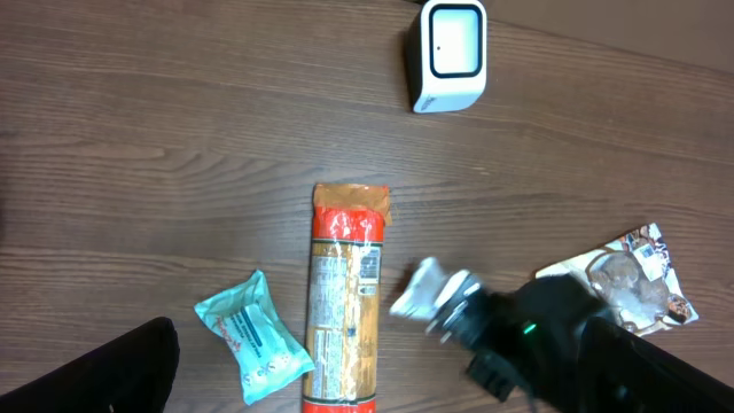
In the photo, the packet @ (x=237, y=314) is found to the left of the gripper.
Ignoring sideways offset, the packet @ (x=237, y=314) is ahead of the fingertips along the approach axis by 0.240 metres.
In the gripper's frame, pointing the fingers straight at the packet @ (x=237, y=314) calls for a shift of 0.142 metres to the left and 0.210 metres down.
